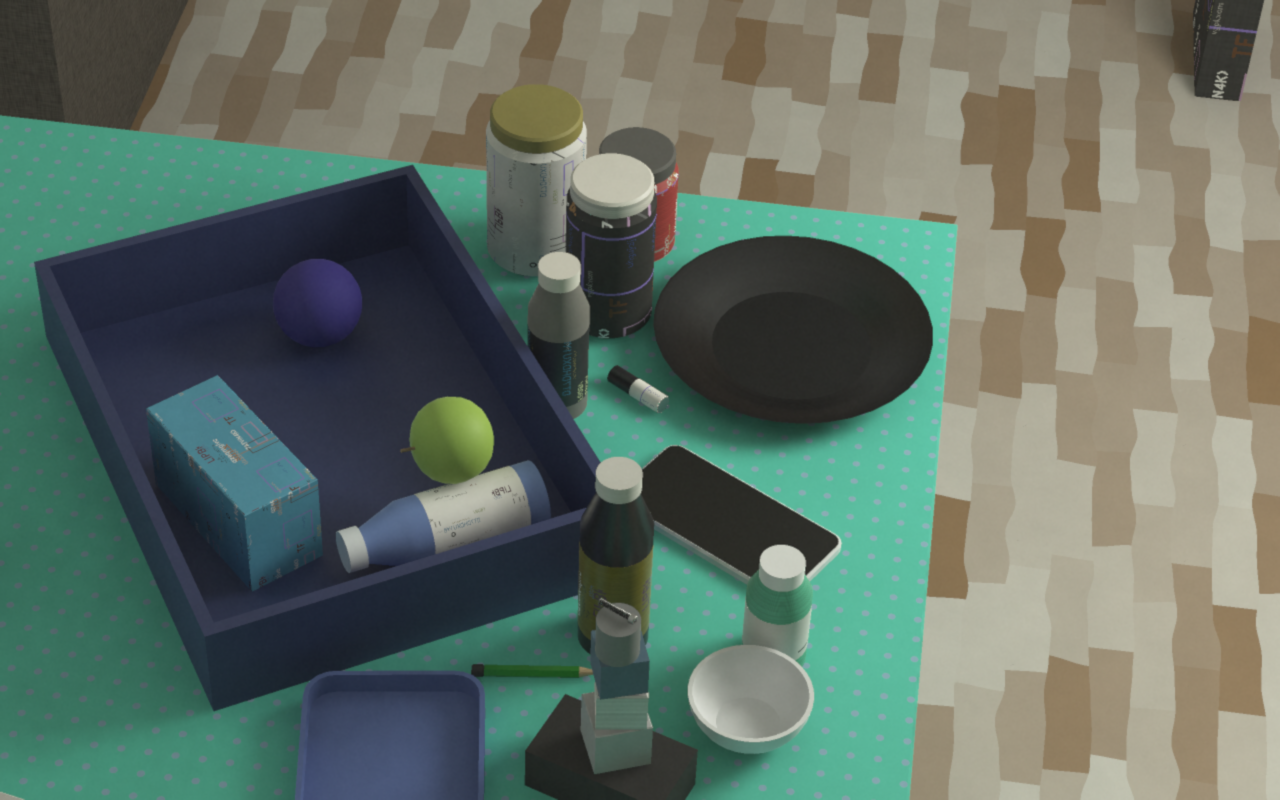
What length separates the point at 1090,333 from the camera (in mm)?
3146

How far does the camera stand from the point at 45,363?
2022 mm

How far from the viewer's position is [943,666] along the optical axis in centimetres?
276.7

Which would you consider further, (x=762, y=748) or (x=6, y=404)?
(x=6, y=404)

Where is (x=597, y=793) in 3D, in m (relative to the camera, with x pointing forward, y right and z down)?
(1.716, -0.027, 0.251)

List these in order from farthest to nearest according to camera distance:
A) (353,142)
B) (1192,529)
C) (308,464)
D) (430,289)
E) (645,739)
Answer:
(353,142) → (1192,529) → (430,289) → (308,464) → (645,739)

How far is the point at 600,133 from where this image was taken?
11.117ft

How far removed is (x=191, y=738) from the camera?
1.768 metres

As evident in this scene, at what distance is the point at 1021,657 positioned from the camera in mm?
2780

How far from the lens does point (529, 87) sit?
81.12 inches

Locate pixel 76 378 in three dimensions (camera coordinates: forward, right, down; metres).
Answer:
(1.953, -0.409, -0.016)

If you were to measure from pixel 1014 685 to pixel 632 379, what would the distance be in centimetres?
89.2

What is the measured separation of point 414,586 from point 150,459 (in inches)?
10.67

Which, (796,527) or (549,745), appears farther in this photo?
(796,527)

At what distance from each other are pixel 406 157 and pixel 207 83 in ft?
0.976

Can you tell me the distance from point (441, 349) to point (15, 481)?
0.332 m

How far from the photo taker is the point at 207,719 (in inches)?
70.07
